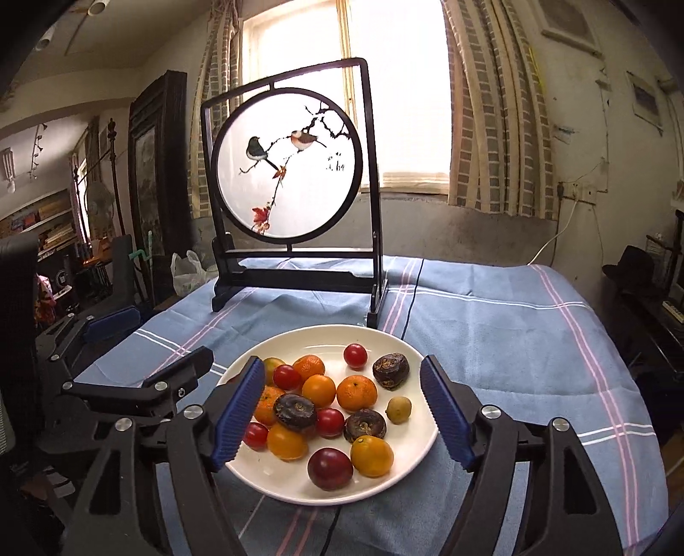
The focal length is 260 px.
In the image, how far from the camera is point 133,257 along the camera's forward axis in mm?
1376

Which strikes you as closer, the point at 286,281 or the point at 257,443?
the point at 257,443

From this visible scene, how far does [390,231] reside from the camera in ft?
3.656

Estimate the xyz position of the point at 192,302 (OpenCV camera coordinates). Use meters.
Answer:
(-0.353, 0.025, 0.541)

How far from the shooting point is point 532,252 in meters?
0.895

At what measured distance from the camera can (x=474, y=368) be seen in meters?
0.314

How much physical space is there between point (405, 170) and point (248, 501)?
1.162 m

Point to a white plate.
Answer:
[416,448]

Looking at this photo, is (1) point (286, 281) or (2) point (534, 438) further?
(1) point (286, 281)

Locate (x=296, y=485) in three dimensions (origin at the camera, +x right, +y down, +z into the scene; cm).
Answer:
(-4.3, 17.5, 18.8)

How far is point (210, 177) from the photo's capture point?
45.5cm

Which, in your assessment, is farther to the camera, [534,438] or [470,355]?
[470,355]

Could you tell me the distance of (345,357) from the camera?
329 millimetres

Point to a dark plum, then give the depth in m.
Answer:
[330,468], 0.177 m

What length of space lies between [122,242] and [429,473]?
2220mm

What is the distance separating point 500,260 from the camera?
38.52 inches

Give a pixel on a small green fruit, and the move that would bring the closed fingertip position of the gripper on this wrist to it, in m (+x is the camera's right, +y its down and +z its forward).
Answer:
(398, 409), offset (0.054, 0.083, 0.115)

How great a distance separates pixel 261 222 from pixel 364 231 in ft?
2.386

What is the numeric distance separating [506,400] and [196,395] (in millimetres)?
400

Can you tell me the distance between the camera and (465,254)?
1040mm
